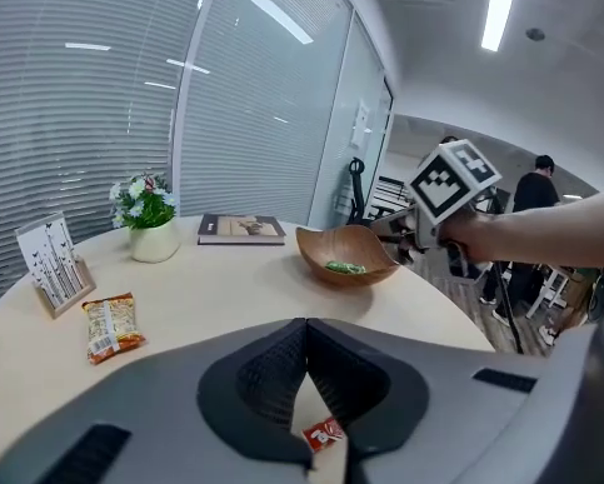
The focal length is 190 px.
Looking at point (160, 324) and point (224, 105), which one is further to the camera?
point (224, 105)

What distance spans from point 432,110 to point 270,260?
351.6 centimetres

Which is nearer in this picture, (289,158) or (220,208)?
(220,208)

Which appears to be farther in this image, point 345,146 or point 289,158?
point 345,146

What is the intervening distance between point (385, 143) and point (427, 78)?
1349mm

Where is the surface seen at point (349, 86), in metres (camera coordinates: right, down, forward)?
(0.410, -1.329, 1.300)

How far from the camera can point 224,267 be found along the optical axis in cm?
40.1

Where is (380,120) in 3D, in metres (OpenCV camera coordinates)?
(1.173, -1.789, 2.359)

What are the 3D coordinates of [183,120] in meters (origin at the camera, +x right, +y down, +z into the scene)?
(-0.438, -0.439, 0.546)

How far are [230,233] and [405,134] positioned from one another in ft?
13.036

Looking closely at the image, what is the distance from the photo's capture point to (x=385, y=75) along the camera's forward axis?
6.016ft

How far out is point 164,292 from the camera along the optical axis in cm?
29.4

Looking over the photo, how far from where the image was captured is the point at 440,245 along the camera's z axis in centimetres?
20.2

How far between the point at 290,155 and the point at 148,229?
98.4 cm

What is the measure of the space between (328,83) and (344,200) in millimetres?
1334

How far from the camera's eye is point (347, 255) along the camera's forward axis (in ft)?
1.642

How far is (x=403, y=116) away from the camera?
2.608m

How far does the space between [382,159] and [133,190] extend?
10.983ft

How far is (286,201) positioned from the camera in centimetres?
129.1

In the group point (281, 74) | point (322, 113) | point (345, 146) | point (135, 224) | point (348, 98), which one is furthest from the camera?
point (345, 146)

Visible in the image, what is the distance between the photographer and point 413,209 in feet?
0.733

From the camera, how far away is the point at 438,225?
191mm

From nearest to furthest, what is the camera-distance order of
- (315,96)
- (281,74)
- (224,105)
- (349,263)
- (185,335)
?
(185,335)
(349,263)
(224,105)
(281,74)
(315,96)
